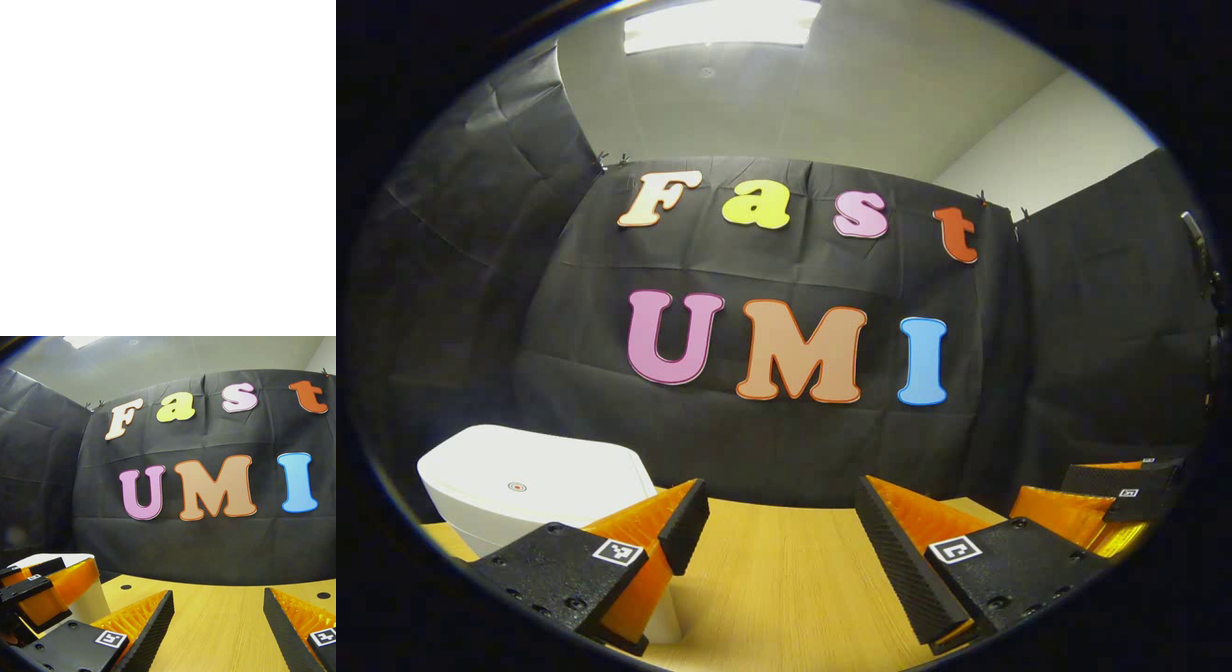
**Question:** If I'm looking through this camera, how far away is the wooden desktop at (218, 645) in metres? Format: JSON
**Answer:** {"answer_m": 0.322}

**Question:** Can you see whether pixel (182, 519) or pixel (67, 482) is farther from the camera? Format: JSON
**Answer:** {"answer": "pixel (67, 482)"}

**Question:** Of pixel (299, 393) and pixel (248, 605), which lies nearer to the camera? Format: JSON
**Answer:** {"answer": "pixel (248, 605)"}

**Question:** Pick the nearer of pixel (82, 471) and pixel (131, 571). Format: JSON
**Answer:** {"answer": "pixel (131, 571)"}

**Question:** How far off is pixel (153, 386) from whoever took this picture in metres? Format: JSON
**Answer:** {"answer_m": 1.007}

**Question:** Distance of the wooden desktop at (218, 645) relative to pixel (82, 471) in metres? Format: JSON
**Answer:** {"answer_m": 1.274}

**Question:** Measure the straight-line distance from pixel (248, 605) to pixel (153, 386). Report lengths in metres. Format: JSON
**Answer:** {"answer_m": 1.387}

